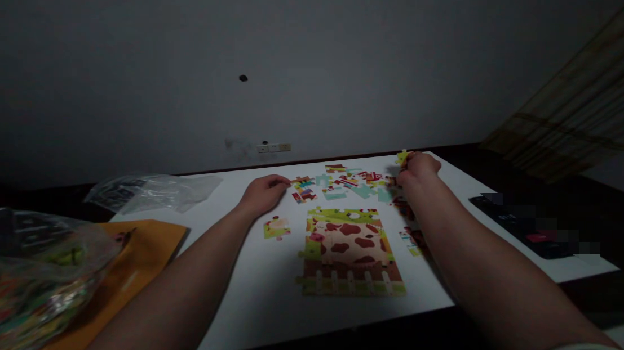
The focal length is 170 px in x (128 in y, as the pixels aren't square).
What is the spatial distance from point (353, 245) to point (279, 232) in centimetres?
14.5

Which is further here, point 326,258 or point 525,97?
point 525,97

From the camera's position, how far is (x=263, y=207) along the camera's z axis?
0.364 meters

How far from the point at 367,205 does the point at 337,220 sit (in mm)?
86

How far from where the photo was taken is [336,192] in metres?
0.441

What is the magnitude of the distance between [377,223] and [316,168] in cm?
25.8

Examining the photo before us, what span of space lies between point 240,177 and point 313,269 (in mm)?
384

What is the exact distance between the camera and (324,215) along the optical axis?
38.3cm

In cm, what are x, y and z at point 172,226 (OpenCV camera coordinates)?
(-27.3, 13.1, 34.8)

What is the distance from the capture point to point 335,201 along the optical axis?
1.356ft

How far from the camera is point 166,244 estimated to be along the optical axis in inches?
12.27

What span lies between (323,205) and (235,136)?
1139 mm

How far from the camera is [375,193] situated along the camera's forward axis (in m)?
0.433

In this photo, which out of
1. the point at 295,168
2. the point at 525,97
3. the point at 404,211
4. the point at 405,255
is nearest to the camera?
the point at 405,255

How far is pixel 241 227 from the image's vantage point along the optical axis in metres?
0.323

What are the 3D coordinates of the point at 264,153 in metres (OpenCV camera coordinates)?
(-0.383, -0.231, 1.410)

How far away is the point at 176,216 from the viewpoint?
39.5 centimetres

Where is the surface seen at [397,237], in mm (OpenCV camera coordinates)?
(160, 155, 334)

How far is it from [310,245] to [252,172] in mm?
344

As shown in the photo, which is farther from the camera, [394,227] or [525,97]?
[525,97]

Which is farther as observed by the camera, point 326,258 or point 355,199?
point 355,199

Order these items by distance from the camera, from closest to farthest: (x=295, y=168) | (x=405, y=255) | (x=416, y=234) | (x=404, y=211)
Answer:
(x=405, y=255) < (x=416, y=234) < (x=404, y=211) < (x=295, y=168)

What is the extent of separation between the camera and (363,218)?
0.373 m
